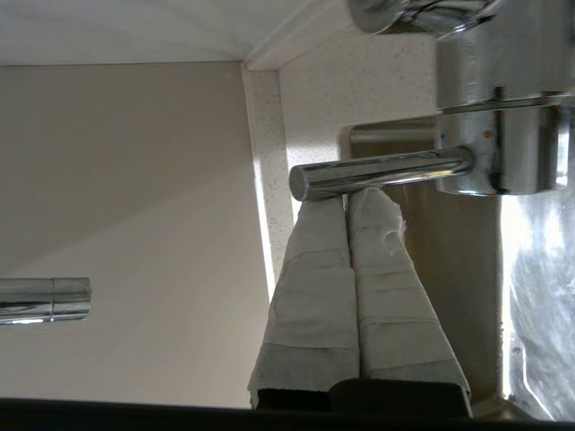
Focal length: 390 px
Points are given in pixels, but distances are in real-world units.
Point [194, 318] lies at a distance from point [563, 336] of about 45.7 cm.
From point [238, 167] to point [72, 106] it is 20.7 cm.
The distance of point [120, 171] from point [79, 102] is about 9.0 cm.
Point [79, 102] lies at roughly 45.7 cm from the camera.
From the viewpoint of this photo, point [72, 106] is 45.6 cm away.
